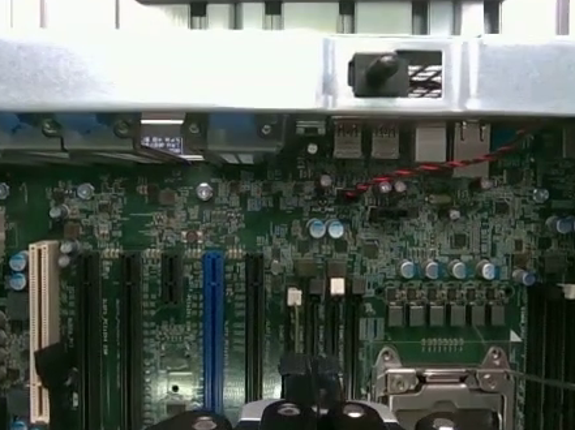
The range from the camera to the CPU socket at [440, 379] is 0.262 meters.
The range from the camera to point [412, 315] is 0.257 meters.
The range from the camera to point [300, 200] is 0.257 meters.
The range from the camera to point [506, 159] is 0.262 meters.
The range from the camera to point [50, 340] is 0.242 meters.
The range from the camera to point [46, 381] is 0.232 meters.
